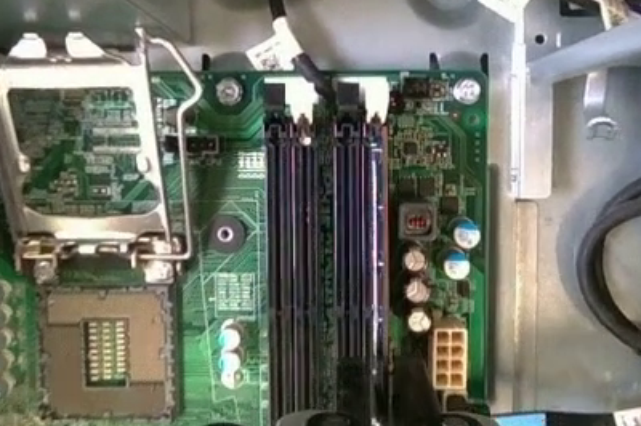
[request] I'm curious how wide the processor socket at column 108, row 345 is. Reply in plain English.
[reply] To fit around the processor socket at column 108, row 345, the fingers should spread 4.0 cm.
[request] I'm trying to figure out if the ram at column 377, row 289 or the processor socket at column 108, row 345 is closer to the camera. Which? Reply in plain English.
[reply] Between the ram at column 377, row 289 and the processor socket at column 108, row 345, the one closer to the camera is the ram.
